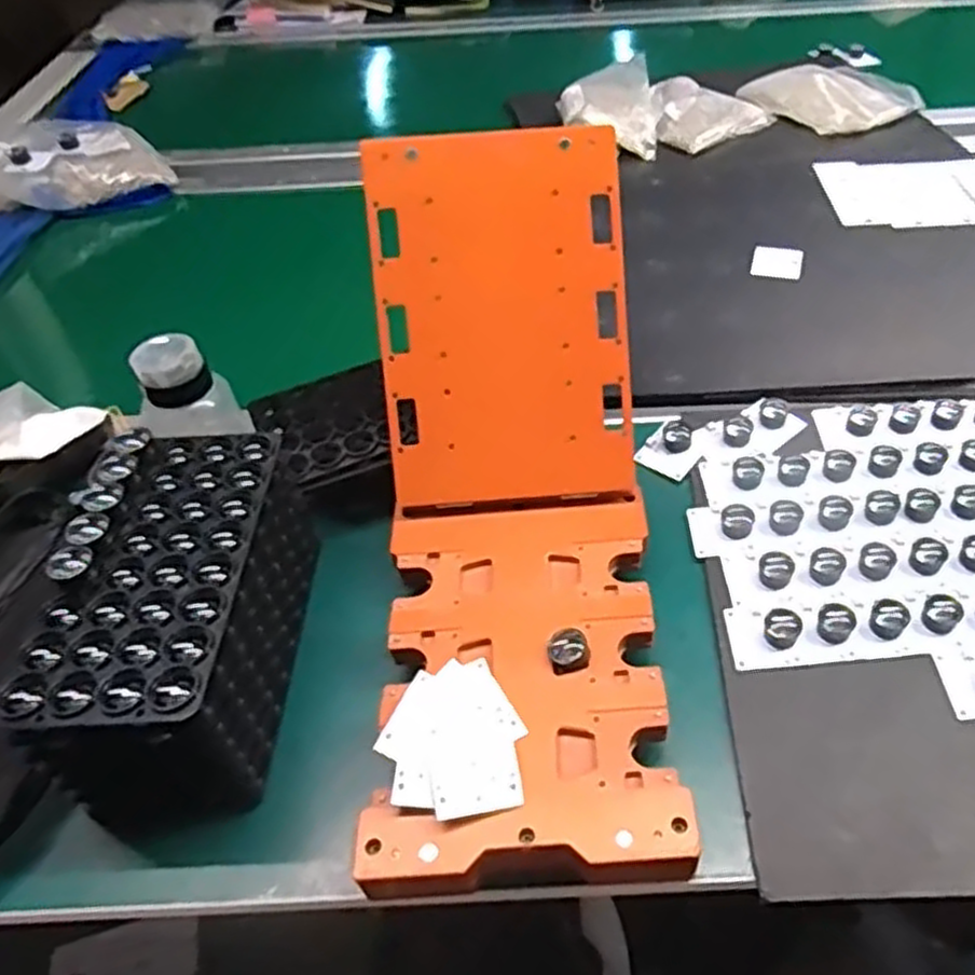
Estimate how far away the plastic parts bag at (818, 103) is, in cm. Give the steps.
Endpoints: (738, 89), (922, 109)
True size ~ 23.5 cm
Apparent size = sqrt((922 - 738)**2 + (109 - 89)**2) = 185 px
Focal length ~ 790 px
Distance from the camera = focal length * true size / apparent size = 790 * 23.5 / 185 = 100.4 cm
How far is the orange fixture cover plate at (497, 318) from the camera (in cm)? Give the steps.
Endpoints: (497, 131), (497, 504)
True size ~ 24.3 cm
Apparent size = 504 - 131 = 373 px
Distance from the camera = focal length * true size / apparent size = 790 * 24.3 / 373 = 51.5 cm
